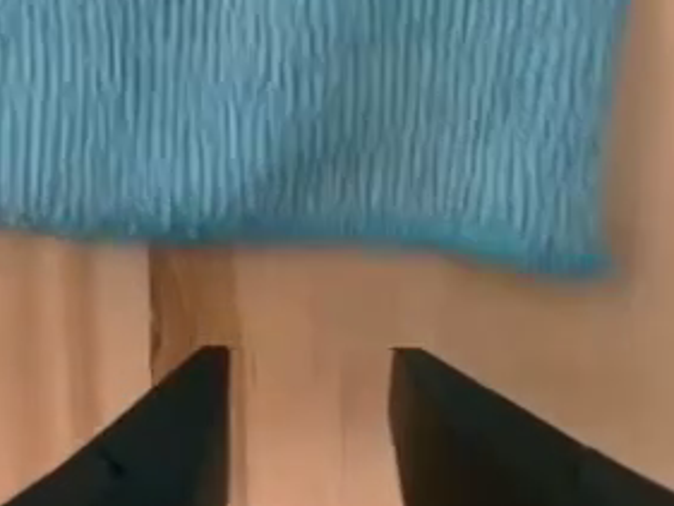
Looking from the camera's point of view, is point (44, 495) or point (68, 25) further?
point (68, 25)

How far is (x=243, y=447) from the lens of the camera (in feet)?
0.405

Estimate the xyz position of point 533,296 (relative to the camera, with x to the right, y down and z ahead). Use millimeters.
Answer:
(30, 7, 124)

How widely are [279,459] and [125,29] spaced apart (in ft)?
0.231

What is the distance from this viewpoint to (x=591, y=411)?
128 mm

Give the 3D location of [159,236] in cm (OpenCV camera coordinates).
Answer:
(-2.7, -0.3, 11.6)

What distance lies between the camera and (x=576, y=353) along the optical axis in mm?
126

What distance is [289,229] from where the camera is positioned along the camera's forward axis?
11.8 cm

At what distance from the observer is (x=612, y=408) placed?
12.8cm

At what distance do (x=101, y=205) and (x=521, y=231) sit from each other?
6.3 centimetres

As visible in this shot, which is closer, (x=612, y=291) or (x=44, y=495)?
(x=44, y=495)

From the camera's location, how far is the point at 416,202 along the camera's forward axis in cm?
11.8

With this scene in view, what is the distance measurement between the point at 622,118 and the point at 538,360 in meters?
0.039

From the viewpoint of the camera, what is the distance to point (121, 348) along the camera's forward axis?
0.392ft

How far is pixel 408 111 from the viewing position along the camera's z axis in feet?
0.382

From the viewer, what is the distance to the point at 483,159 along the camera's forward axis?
118 mm

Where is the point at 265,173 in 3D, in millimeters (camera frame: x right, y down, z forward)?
(-11, -12, 115)

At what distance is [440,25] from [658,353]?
0.202 feet

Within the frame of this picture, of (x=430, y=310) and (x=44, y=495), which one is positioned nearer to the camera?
(x=44, y=495)

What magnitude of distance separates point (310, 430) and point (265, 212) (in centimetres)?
3.6

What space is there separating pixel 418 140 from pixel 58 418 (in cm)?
7.1
